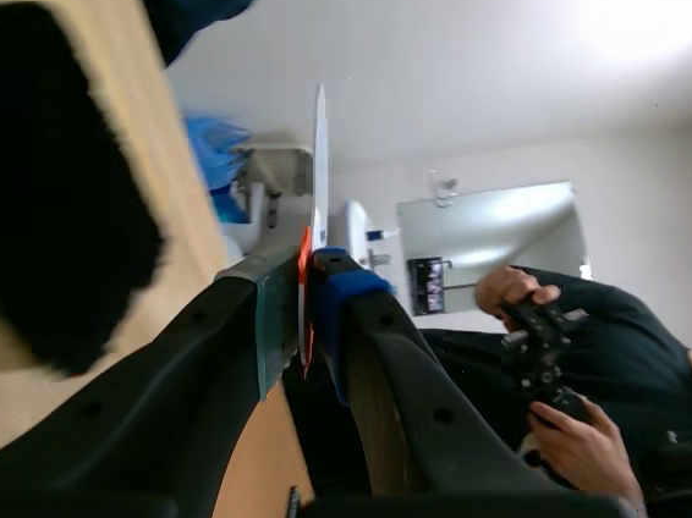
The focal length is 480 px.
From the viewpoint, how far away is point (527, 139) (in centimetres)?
225.3

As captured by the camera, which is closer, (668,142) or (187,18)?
(187,18)

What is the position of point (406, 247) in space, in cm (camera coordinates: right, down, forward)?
(34.9, -6.8, 276.0)

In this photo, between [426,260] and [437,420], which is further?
[426,260]

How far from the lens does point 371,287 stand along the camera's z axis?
103 millimetres

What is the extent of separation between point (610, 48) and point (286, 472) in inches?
65.37

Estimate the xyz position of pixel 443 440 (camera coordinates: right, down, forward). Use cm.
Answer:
(1.3, 2.4, 6.2)

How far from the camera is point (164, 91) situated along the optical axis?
463 millimetres

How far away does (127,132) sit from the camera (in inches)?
15.34

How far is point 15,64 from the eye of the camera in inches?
4.86

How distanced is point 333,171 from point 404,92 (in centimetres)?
74.1

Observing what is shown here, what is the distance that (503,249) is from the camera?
2767 millimetres

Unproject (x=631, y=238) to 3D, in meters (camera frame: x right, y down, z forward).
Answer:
(1.369, -0.097, 2.252)

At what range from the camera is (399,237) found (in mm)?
2708

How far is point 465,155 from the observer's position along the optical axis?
2.387 meters

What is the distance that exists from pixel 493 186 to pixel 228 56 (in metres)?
1.477

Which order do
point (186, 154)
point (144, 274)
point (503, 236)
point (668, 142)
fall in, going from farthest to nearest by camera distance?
point (503, 236) → point (668, 142) → point (186, 154) → point (144, 274)

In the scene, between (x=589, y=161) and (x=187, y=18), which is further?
(x=589, y=161)

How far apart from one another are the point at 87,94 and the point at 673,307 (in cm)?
260.2

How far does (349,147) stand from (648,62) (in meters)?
1.208

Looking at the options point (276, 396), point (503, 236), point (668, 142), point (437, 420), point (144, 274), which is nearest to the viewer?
point (437, 420)

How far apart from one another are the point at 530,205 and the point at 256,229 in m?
1.454

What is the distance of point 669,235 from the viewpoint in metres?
2.211
